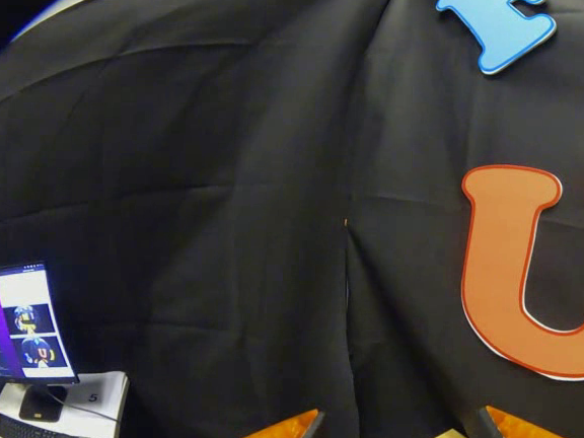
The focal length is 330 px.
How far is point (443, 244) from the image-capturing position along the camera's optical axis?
44.9 cm

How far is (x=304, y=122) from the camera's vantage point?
2.066 feet

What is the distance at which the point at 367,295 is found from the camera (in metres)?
0.613

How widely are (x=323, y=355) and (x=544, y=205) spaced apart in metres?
0.567

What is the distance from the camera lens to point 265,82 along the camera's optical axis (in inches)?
24.62

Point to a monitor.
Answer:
[7,323]

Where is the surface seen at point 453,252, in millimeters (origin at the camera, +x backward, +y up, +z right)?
(-431, -53, 236)

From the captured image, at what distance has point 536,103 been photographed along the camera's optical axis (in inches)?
12.00

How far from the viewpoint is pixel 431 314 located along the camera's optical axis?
464 millimetres

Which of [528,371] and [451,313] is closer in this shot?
[528,371]

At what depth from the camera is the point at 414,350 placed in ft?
1.691

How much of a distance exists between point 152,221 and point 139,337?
324 millimetres

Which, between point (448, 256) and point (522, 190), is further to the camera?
point (448, 256)

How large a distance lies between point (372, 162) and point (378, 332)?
1.258 feet

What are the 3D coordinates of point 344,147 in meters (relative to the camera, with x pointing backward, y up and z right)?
(-0.631, 0.162, 0.094)

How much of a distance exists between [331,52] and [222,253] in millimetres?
521

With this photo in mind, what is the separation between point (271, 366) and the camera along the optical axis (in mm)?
681

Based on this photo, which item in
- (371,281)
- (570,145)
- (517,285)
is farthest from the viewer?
(371,281)
